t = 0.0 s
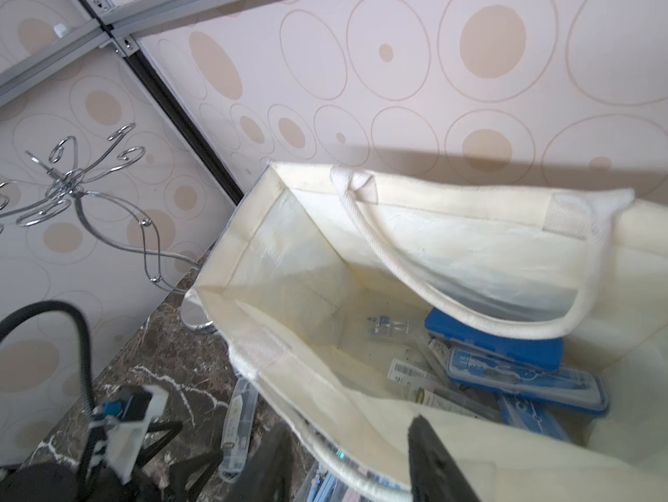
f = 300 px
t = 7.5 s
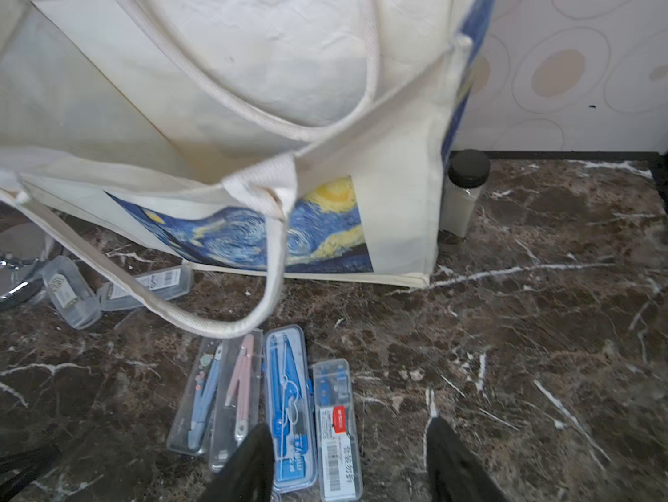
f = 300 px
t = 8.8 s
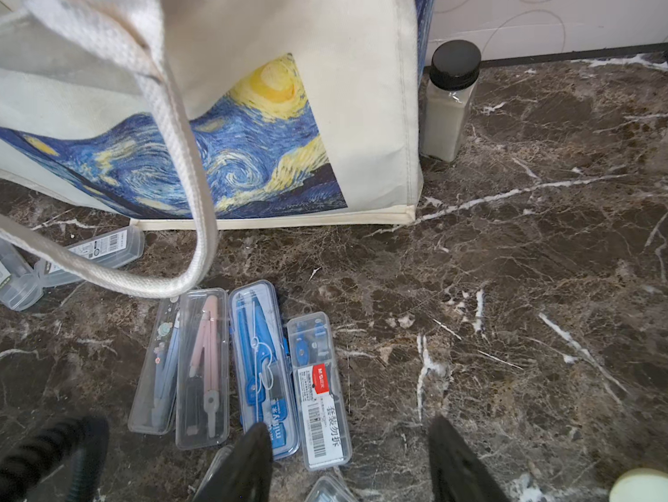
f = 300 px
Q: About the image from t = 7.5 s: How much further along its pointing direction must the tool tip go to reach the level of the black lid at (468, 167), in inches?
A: 10.7 inches
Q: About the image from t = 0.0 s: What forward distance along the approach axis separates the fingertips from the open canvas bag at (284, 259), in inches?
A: 9.8 inches
